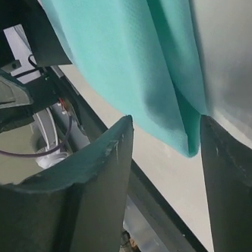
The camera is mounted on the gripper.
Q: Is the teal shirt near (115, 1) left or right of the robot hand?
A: left
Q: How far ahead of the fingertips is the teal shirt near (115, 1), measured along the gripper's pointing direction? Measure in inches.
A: approximately 1.5 in
